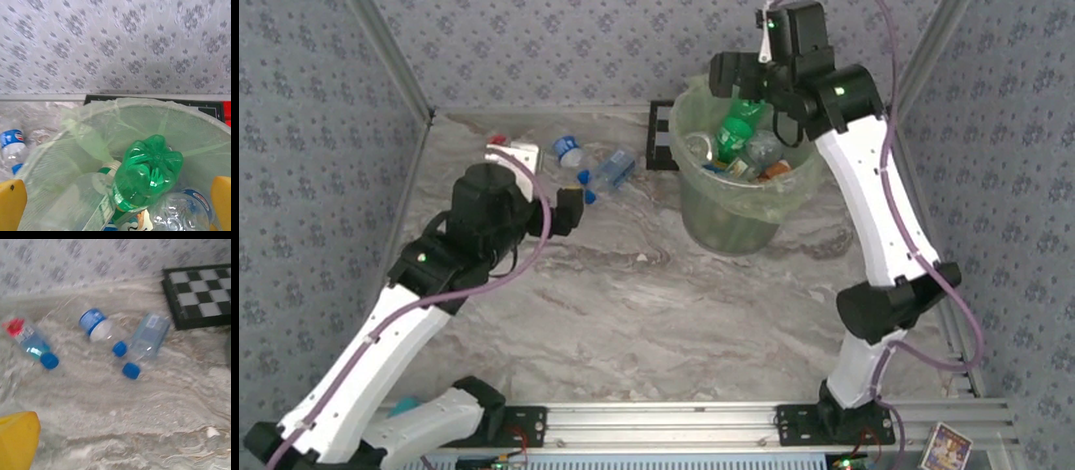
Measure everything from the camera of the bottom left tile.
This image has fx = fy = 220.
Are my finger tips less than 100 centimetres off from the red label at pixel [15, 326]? Yes
